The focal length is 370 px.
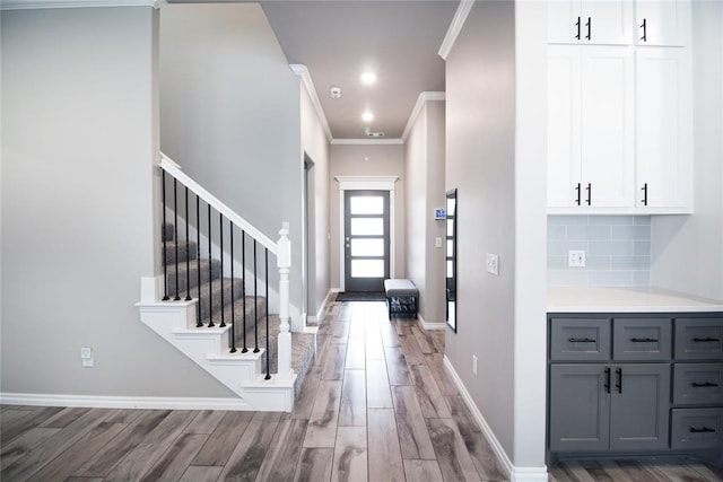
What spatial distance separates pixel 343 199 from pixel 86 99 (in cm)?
497

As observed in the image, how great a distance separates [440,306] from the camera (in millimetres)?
4824

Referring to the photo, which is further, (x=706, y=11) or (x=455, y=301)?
(x=455, y=301)

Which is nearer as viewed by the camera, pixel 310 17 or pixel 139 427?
pixel 139 427

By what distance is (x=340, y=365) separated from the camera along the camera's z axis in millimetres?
3592

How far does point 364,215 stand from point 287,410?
5.06 m

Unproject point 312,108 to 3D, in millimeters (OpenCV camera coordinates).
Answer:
(-648, -1742, 4898)

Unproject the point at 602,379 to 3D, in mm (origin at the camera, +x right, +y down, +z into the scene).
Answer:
(1310, 755, 2020)

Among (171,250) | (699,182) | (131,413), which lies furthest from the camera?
(171,250)

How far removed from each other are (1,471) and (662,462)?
3707 mm

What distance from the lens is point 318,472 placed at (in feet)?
6.66

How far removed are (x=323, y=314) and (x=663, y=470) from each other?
4206 millimetres

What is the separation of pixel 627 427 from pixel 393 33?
332 cm

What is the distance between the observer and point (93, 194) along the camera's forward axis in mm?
2713

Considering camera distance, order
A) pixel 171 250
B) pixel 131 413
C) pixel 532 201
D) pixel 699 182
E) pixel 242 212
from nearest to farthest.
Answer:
1. pixel 532 201
2. pixel 699 182
3. pixel 131 413
4. pixel 171 250
5. pixel 242 212

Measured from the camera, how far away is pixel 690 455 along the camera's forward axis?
2107 mm

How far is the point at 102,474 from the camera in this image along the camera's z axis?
203cm

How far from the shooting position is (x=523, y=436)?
6.32 ft

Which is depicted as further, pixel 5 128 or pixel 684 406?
pixel 5 128

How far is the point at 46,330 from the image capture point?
2742 mm

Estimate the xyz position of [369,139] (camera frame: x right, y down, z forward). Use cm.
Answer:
(16, -196, 717)

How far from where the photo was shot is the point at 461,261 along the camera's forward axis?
3014 mm

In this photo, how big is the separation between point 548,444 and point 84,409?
313cm
